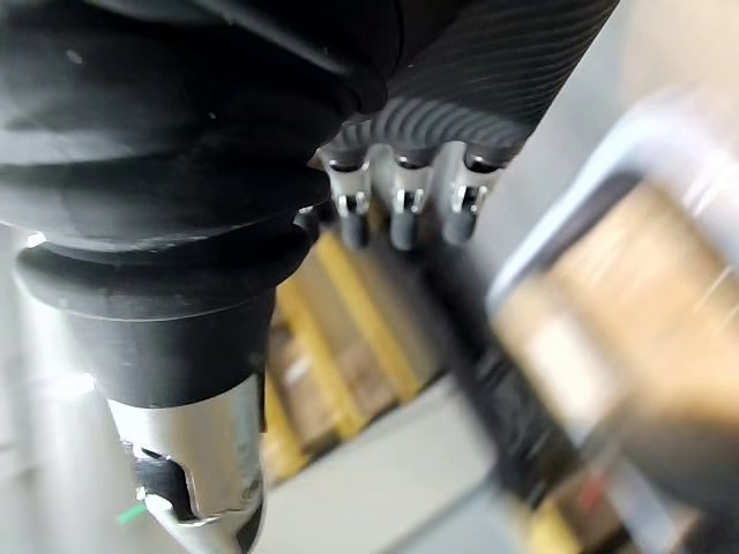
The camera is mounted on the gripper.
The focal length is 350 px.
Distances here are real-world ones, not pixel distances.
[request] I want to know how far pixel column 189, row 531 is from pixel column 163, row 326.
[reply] The distance is about 7.2 centimetres.
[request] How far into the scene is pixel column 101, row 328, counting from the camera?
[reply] 6.7 centimetres or so.
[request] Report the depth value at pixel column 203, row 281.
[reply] Roughly 6.0 centimetres.
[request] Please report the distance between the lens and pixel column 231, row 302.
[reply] I'd estimate 6.5 centimetres.
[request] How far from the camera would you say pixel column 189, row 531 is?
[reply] The depth is 10.1 centimetres.
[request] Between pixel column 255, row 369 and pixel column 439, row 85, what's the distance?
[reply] Close to 8.0 centimetres.
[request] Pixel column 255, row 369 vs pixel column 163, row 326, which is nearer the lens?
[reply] Pixel column 163, row 326, by the look of it.
